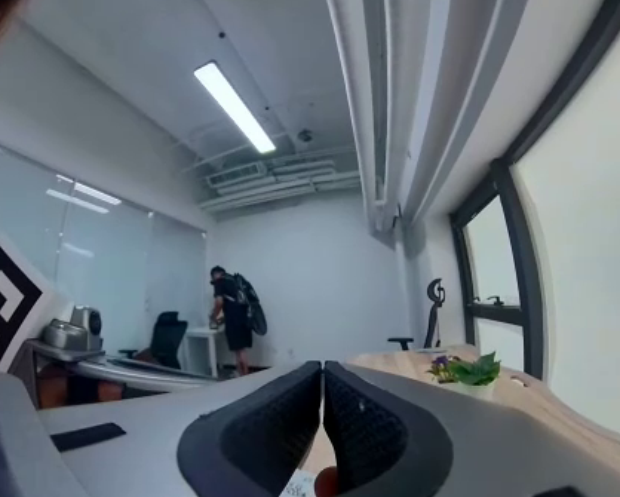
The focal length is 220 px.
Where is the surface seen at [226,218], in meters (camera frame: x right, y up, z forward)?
(-1.512, 0.538, 3.925)

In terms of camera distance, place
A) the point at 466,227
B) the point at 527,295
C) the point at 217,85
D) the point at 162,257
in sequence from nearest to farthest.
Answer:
1. the point at 527,295
2. the point at 217,85
3. the point at 466,227
4. the point at 162,257

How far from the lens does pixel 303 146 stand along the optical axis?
3.10 meters

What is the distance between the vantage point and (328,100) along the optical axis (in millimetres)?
2356

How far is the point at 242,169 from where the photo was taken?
3.17 m

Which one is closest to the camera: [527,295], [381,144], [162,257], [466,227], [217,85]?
[527,295]

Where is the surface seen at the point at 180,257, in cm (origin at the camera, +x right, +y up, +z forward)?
(-197.2, -12.6, 316.8)

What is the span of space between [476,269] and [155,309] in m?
3.63

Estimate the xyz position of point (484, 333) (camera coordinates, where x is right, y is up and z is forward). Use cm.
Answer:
(138.6, -67.3, 143.6)

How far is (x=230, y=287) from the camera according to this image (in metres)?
2.95

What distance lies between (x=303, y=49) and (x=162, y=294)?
331.9 centimetres

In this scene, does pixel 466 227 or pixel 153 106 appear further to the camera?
pixel 153 106

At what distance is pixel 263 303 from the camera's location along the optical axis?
337.1 centimetres

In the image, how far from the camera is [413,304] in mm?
2381

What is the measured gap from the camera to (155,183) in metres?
2.71

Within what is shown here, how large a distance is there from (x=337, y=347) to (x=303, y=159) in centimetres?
274.2

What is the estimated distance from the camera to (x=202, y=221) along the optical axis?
3637 millimetres

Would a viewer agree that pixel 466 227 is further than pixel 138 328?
No

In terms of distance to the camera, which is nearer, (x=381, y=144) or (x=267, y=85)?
(x=267, y=85)

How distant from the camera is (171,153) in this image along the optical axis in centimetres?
297.2

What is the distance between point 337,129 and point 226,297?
269.8cm

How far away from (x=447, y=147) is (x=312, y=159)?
2.23 metres

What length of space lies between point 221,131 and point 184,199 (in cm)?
120.3
